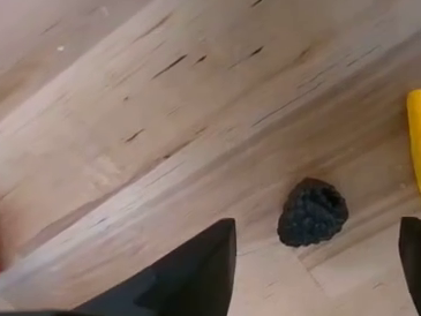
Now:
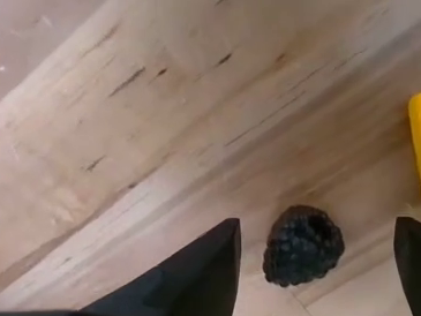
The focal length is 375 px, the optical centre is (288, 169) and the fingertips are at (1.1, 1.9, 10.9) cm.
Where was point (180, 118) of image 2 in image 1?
[214, 99]
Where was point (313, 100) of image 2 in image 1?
[328, 91]
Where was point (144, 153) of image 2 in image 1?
[177, 130]
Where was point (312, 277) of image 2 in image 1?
[320, 238]
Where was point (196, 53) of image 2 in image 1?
[232, 45]
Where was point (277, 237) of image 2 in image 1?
[293, 202]
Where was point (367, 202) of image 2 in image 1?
[369, 178]
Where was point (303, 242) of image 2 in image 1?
[316, 207]
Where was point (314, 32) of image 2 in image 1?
[332, 34]
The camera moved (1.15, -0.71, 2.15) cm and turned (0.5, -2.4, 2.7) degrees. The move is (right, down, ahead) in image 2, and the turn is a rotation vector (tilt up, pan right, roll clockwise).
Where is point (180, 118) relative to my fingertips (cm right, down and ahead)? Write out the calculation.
Same point in image 1: (214, 99)
Lens distortion: small
Without the rotation = (214, 99) rotated by (-0.5, 2.4, -2.7) degrees = (227, 106)
Shift in x = 227 - 180 = 47 px
Pixels from centre = 227 - 288 = -61 px
Depth = (focal length * move right - pixels from centre * move ahead) / shift = (375 * 1.15 - (-61) * 2.15) / 47 = (431.25 - (-131.15)) / 47 = 562.4 / 47 = 12.0 cm
Right of the camera = (x - centre x) * depth / focal length = (180 - 288) * 12.0 / 375 = -3.5 cm
Down from the camera = (y - centre y) * depth / focal length = (118 - 169) * 12.0 / 375 = -1.6 cm
From the fingertips = (right, down, depth) - fingertips = (-3.5, -1.6, 12.0) - (1.1, 1.9, 10.9) = (-4.6, -3.5, 1.1) cm
If I closed now, would that point be between the fingertips? no
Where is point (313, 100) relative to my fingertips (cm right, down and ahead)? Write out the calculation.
Same point in image 1: (328, 91)
Lens distortion: small
Without the rotation = (328, 91) rotated by (-0.5, 2.4, -2.7) degrees = (340, 92)
Shift in x = 340 - 313 = 27 px
Pixels from centre = 340 - 288 = 52 px
Depth = (focal length * move right - pixels from centre * move ahead) / shift = (375 * 1.15 - 52 * 2.15) / 27 = (431.25 - 111.8) / 27 = 319.45 / 27 = 11.8 cm
Right of the camera = (x - centre x) * depth / focal length = (313 - 288) * 11.8 / 375 = 0.8 cm
Down from the camera = (y - centre y) * depth / focal length = (100 - 169) * 11.8 / 375 = -2.2 cm
From the fingertips = (right, down, depth) - fingertips = (0.8, -2.2, 11.8) - (1.1, 1.9, 10.9) = (-0.3, -4.1, 0.9) cm
If I closed now, would that point be between the fingertips? no
